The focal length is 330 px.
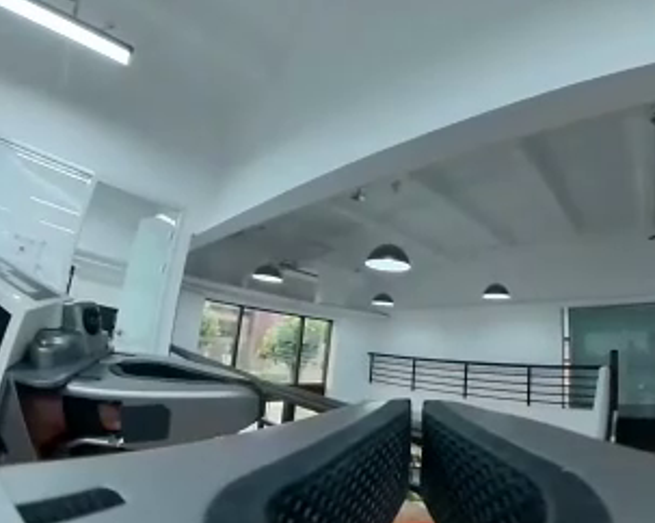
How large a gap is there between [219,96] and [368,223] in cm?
352.2

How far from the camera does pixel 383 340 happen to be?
853.9cm

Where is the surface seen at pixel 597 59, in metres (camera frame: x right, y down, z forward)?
(0.900, -0.725, 0.758)

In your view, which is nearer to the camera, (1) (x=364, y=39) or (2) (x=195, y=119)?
(1) (x=364, y=39)

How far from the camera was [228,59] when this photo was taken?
3033mm

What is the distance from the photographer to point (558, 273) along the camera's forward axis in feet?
17.97

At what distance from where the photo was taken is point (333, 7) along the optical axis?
2.31 m

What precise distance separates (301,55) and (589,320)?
22.559 ft

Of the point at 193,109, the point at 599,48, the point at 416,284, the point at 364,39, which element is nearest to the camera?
the point at 599,48

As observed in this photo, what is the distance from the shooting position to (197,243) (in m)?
3.83

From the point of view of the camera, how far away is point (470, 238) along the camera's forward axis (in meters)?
6.08

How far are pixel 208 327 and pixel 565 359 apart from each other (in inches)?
293.96

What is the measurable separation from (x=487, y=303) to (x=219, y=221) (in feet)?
19.75

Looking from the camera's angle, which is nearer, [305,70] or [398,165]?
[398,165]

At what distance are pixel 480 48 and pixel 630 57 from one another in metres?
0.70

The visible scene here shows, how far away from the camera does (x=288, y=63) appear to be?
2.99 m

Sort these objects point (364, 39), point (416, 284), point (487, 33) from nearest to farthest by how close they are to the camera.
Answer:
point (487, 33) < point (364, 39) < point (416, 284)

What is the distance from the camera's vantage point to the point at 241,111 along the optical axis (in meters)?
3.74

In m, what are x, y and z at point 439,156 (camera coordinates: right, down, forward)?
(0.521, -0.508, 1.444)

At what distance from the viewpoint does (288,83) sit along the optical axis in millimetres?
2940

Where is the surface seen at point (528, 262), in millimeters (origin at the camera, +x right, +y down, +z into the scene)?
(4178, 53, 5961)

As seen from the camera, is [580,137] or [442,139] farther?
[580,137]

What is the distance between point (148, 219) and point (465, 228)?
5049mm
